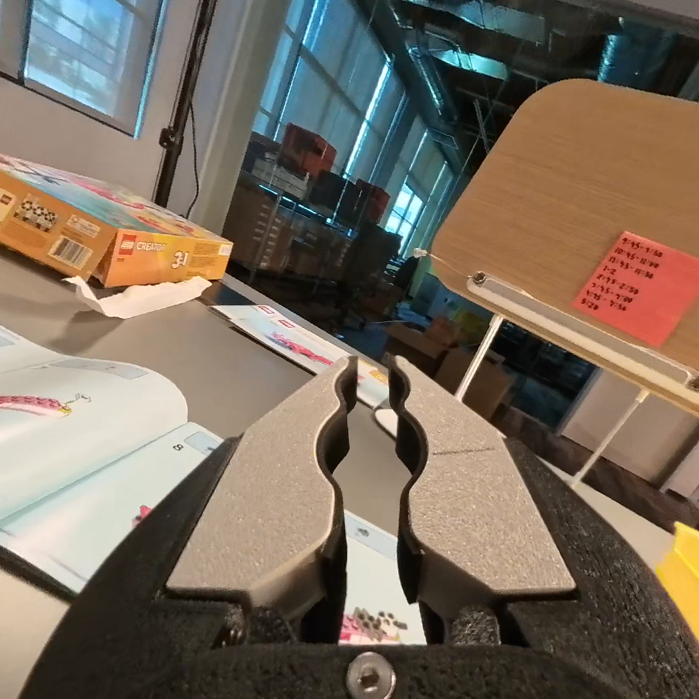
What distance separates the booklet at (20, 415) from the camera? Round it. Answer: I'd estimate 0.19 m.
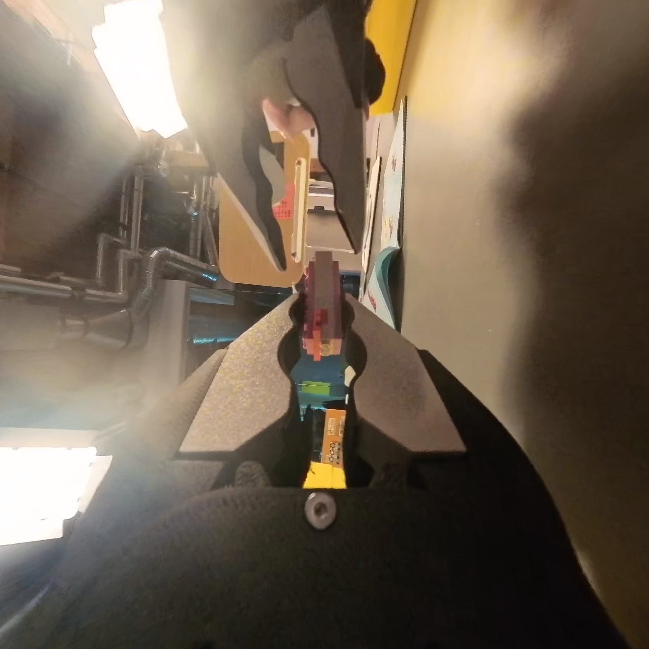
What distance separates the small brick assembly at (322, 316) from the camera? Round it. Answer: I'd estimate 0.13 m.
